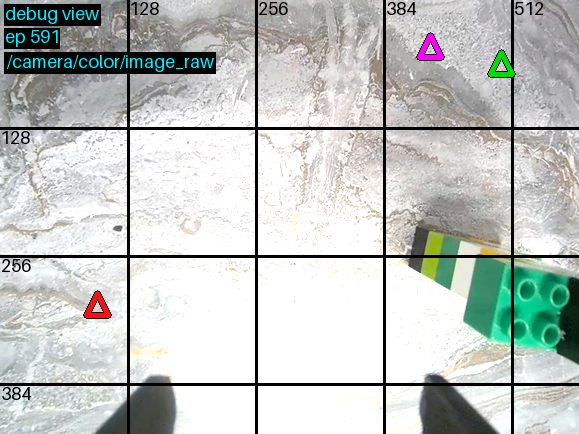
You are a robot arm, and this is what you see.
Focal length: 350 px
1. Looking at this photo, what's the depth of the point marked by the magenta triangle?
26.6 centimetres
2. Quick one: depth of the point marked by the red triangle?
25.5 centimetres
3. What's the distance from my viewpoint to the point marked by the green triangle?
27.5 centimetres
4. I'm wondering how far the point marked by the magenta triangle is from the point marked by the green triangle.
6.3 centimetres
